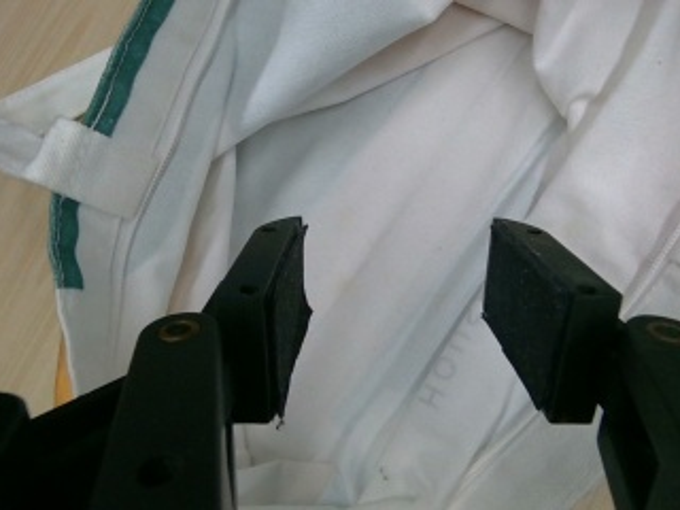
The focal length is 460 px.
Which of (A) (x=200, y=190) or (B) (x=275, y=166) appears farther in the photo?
(B) (x=275, y=166)

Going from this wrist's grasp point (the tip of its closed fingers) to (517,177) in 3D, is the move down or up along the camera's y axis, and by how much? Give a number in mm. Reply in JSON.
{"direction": "up", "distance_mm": 37}

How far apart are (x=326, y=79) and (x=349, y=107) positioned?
0.103 ft

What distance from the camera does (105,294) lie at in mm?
166

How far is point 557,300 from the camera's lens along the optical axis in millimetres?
78

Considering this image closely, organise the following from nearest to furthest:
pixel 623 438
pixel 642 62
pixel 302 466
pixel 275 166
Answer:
1. pixel 623 438
2. pixel 642 62
3. pixel 302 466
4. pixel 275 166

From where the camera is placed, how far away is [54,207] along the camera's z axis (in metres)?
0.15

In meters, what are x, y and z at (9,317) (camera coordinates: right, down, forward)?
(-0.178, 0.034, 0.258)

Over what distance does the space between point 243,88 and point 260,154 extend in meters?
0.04

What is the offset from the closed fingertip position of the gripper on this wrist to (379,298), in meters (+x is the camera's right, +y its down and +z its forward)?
(0.002, 0.018, 0.102)

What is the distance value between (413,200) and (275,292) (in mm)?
141

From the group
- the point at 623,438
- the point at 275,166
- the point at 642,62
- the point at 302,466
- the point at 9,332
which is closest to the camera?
the point at 623,438

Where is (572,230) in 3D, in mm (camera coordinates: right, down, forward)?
(94, -10, 181)

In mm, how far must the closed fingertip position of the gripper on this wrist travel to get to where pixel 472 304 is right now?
84

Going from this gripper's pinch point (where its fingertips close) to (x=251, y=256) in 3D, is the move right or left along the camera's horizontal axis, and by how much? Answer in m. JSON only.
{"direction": "left", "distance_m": 0.034}

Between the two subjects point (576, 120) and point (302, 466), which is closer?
point (576, 120)

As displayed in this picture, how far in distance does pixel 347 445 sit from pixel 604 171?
0.16 m

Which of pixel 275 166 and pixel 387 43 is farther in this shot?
pixel 275 166

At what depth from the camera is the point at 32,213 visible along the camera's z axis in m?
0.26

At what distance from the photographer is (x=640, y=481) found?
0.07 m

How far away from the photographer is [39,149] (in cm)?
15.0

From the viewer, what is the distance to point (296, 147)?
232 mm

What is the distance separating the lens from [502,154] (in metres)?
0.21

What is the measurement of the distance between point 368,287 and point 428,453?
7.6 cm

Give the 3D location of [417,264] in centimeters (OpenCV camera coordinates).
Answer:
(3.6, 0.4, 21.1)

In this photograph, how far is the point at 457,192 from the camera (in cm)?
21.0

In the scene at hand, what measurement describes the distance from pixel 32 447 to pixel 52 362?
215 millimetres
